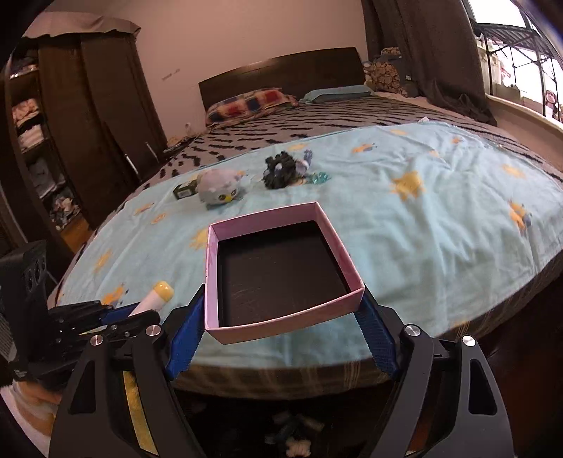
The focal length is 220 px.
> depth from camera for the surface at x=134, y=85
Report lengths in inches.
around 53.4 in
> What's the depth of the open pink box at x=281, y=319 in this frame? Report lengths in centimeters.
around 8.7 cm
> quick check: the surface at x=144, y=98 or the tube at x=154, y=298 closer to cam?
the tube at x=154, y=298
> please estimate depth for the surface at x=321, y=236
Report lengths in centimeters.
around 13.4 cm
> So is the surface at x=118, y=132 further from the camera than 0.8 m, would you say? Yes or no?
yes
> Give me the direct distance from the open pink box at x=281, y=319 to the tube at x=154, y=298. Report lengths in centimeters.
around 15.3 cm
